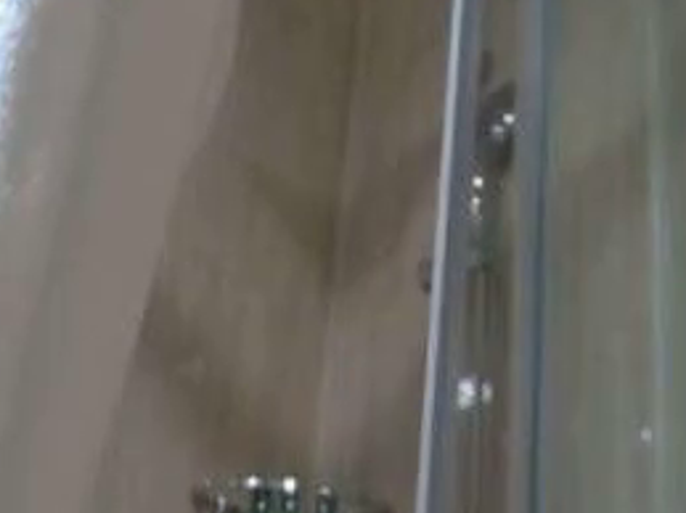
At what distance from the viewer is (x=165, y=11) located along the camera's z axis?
1.517ft

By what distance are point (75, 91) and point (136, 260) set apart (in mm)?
86

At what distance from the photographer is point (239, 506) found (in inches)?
52.43

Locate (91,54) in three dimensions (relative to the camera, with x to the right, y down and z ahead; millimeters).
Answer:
(-103, -63, 387)

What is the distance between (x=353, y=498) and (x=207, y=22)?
0.850 meters

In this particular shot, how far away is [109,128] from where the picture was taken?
0.403 m

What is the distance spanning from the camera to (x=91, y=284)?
1.295 feet

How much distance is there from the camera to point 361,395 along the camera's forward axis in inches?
56.40

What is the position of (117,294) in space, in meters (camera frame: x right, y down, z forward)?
(-0.104, 0.014, 0.428)

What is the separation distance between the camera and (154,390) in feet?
4.444

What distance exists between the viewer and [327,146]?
5.580ft

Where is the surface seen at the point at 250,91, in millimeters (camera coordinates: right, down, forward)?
(-157, -220, 1604)

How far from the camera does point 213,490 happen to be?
1.356 m

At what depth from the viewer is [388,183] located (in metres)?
1.547
